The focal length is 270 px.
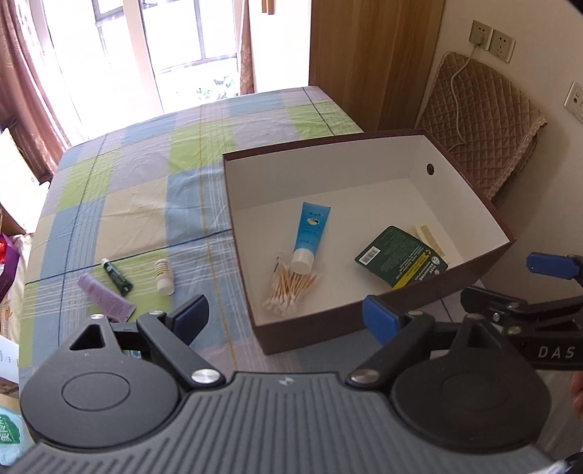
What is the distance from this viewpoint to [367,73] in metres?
0.757

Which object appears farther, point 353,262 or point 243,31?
point 243,31

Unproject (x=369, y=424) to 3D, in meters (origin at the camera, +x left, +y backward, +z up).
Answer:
(-0.016, -0.041, -0.037)

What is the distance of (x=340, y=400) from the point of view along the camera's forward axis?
0.161 feet

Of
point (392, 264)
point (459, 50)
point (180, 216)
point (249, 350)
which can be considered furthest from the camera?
point (459, 50)

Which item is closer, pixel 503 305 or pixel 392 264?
pixel 503 305

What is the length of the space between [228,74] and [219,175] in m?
2.580

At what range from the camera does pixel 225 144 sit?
56.2 centimetres

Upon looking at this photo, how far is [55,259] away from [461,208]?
0.730 m

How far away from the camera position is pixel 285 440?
3.8cm

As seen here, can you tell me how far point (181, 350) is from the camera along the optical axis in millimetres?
74

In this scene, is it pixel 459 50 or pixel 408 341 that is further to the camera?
pixel 459 50

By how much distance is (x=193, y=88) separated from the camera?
238.6 centimetres

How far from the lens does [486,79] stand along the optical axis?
1.783 ft

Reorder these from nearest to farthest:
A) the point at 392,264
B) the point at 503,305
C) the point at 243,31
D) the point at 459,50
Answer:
the point at 503,305
the point at 392,264
the point at 459,50
the point at 243,31

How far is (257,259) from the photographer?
0.392 meters

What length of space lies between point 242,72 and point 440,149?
4.433 ft

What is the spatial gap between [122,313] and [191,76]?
2.907m

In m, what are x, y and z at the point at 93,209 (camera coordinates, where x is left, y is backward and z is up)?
(0.396, -0.457, 0.048)

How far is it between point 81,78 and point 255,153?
1833 mm

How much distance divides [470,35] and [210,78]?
259.4 cm

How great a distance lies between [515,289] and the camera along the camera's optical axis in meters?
0.681

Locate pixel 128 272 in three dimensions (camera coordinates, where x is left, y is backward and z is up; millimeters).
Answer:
(252, -379, -63)
